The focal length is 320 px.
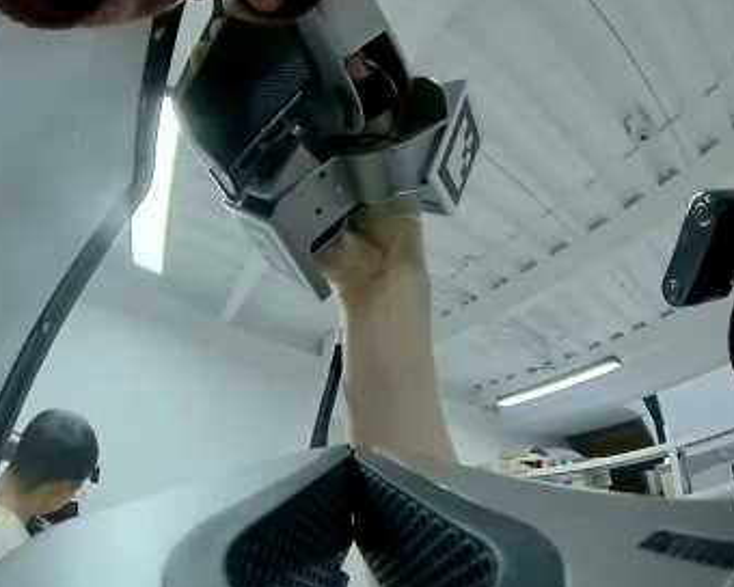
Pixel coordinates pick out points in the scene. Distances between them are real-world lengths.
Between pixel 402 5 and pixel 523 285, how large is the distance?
5.692 ft

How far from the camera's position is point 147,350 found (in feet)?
6.646

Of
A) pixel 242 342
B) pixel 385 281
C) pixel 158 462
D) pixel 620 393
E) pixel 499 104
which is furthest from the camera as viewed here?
pixel 620 393

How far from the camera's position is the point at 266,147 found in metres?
0.172

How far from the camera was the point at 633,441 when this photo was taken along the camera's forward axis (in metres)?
4.118

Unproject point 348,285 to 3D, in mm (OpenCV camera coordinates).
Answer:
(-12, -5, 214)

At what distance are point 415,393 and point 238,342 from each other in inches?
98.51

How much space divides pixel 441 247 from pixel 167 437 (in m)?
2.168

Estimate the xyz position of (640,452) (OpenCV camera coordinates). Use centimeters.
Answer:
(239.3, 141.5, 223.8)

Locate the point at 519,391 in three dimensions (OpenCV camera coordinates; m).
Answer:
(1.423, 0.928, 2.849)

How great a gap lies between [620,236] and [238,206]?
2027 millimetres

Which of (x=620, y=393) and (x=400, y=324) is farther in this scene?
(x=620, y=393)

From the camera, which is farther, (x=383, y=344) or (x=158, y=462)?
(x=158, y=462)

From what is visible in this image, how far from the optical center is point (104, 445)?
5.331 ft

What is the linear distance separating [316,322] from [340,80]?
2.690m

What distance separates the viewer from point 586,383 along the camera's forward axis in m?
3.210

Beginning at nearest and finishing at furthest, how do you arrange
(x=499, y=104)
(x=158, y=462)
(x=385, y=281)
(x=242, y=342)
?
(x=385, y=281)
(x=499, y=104)
(x=158, y=462)
(x=242, y=342)

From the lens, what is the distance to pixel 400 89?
163mm

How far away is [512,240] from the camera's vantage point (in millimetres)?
1813

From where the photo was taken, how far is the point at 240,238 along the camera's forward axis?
1.977 m

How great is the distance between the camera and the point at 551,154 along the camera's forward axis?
1320 mm

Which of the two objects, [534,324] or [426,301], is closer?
[426,301]

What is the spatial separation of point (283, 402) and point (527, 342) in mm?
2191
